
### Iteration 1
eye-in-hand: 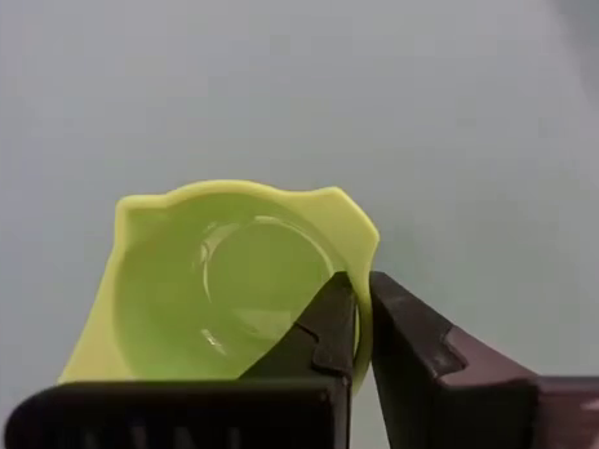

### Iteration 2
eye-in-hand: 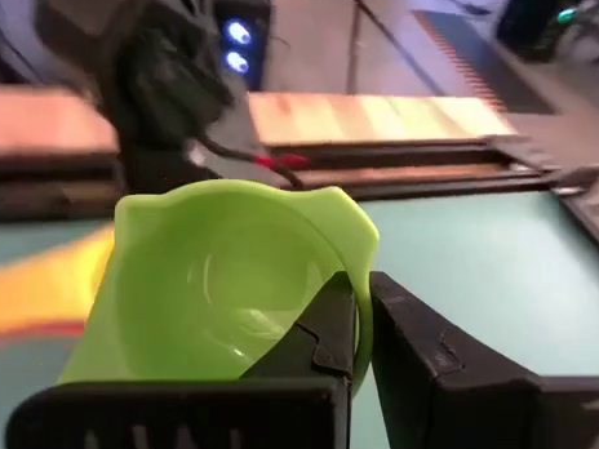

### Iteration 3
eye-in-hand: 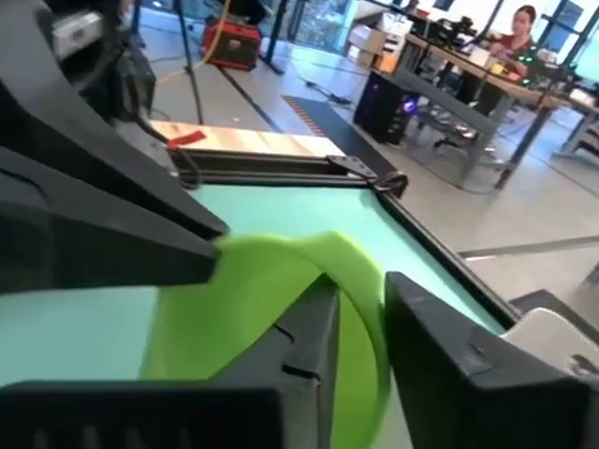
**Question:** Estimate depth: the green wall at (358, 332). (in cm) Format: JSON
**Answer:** {"result_cm": 10.7}

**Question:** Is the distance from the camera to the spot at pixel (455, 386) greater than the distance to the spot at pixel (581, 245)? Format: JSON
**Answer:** {"result": false}

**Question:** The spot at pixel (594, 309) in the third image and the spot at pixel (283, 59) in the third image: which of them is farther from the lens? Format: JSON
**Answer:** {"result": "spot at pixel (283, 59) in the third image"}

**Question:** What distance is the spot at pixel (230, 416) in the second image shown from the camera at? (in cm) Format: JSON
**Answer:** {"result_cm": 3.5}

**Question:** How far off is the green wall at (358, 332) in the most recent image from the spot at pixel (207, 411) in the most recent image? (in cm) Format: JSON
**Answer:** {"result_cm": 7.6}

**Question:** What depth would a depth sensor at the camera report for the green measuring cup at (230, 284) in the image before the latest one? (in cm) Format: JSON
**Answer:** {"result_cm": 12.4}

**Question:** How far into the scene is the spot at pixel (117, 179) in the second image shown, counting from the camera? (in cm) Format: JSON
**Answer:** {"result_cm": 31.0}

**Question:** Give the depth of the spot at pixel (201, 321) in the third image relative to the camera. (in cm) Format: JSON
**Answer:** {"result_cm": 11.8}

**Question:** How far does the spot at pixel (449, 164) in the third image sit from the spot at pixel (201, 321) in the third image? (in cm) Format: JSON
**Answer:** {"result_cm": 354.6}

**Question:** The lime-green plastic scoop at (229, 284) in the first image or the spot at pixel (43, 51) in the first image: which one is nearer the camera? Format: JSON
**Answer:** {"result": "lime-green plastic scoop at (229, 284) in the first image"}

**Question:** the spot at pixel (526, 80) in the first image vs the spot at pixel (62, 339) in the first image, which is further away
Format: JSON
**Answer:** {"result": "spot at pixel (62, 339) in the first image"}

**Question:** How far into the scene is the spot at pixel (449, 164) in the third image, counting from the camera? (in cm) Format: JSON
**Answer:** {"result_cm": 339.0}

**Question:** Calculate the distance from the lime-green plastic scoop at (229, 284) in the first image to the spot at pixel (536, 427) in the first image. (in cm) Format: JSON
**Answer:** {"result_cm": 10.0}

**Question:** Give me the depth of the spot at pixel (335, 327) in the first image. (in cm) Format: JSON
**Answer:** {"result_cm": 7.4}

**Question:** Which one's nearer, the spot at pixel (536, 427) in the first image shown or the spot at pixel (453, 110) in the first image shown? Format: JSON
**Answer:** {"result": "spot at pixel (536, 427) in the first image shown"}

